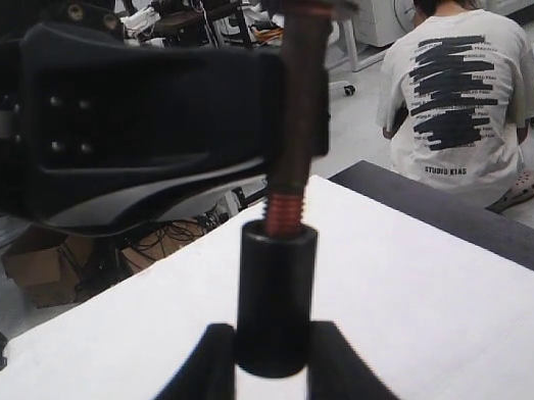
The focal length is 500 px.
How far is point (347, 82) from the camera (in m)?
3.158
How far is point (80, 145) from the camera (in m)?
0.133
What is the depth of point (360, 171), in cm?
78.8
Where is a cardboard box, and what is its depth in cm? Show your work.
Location: (44, 260)
Edge pixels: (2, 260), (81, 276)
Apparent size = √((81 − 2)² + (276 − 260)²) = 81 px
Physical size ≈ 31.8 cm
Depth = focal length × physical size ÷ apparent size = 500 × 31.8 ÷ 81 = 196.3 cm
